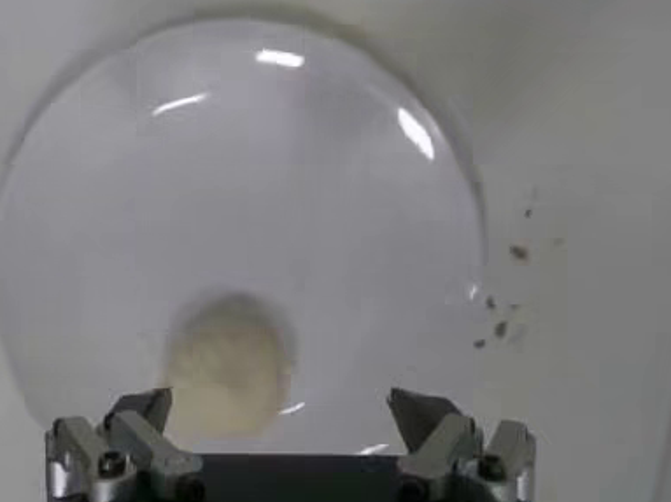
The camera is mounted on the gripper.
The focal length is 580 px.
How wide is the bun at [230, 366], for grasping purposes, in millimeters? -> 88 mm
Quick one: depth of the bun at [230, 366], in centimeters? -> About 38.7 cm from the camera.
